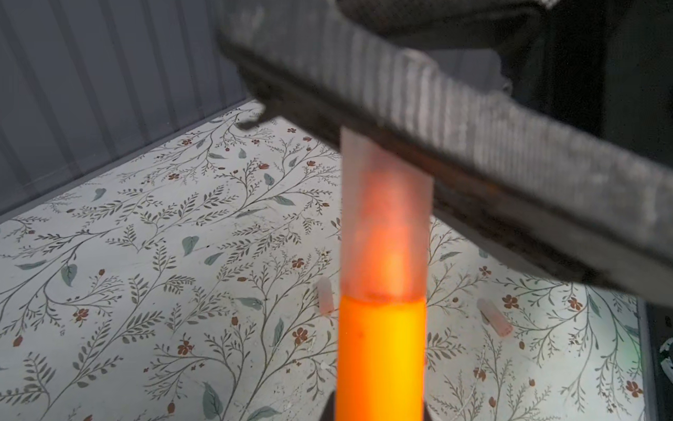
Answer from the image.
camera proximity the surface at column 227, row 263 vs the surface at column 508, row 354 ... the surface at column 508, row 354
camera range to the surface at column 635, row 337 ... 35.2 centimetres
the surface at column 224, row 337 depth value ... 35.8 centimetres
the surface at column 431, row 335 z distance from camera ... 35.8 centimetres
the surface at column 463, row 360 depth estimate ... 33.7 centimetres
